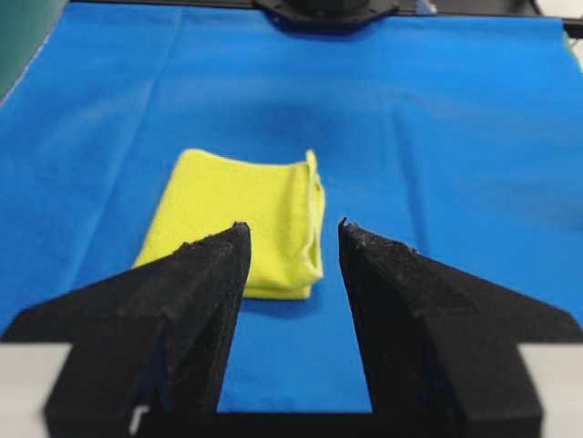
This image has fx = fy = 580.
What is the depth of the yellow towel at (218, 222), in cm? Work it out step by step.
Real span ~ 14.3 cm
Opposite edges: (153, 221), (321, 225)
Apparent span = sqrt((321 - 153)**2 + (225 - 221)**2) = 168 px
Distance from the camera = focal length * real span / apparent span = 580 * 14.3 / 168 = 49.4 cm
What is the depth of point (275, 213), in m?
0.496
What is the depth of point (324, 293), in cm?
46.1
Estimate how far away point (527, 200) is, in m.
0.538
